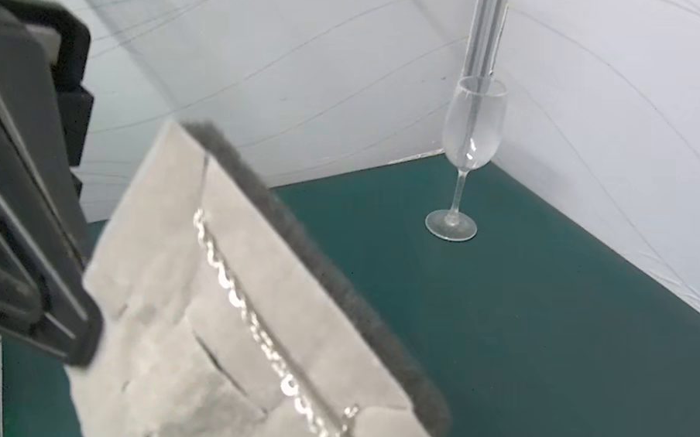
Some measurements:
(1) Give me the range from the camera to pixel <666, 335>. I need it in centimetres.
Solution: About 60.9 cm from the camera.
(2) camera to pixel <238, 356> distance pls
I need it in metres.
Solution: It's about 0.092 m away.
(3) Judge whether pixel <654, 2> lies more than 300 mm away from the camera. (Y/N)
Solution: Y
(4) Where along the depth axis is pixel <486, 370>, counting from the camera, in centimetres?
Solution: Somewhere near 53.0 cm.
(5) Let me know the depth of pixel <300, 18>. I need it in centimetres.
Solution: Roughly 69.5 cm.
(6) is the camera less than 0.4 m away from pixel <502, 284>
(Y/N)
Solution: N
